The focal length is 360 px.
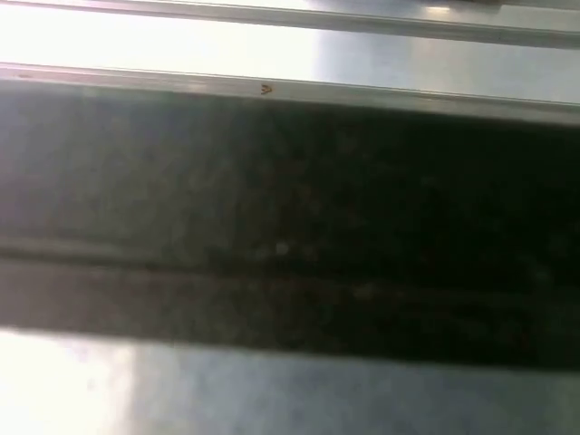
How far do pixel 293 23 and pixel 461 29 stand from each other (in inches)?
3.57

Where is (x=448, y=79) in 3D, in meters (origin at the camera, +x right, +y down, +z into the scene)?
(0.084, -0.074, 0.186)

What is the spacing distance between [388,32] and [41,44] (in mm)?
182

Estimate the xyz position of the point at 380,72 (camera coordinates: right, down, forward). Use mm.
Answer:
(48, -78, 187)

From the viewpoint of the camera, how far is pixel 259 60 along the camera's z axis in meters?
0.20

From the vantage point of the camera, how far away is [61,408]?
0.16 m

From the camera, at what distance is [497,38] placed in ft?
0.62

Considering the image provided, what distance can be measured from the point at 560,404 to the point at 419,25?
197mm

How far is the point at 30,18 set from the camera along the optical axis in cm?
18.7

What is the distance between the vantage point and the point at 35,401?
0.16m

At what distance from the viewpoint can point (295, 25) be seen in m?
0.19

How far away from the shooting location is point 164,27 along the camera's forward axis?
0.19 metres

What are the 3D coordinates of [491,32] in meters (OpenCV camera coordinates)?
(0.109, -0.102, 0.191)

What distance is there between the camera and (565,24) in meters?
0.19

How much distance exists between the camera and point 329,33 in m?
0.19
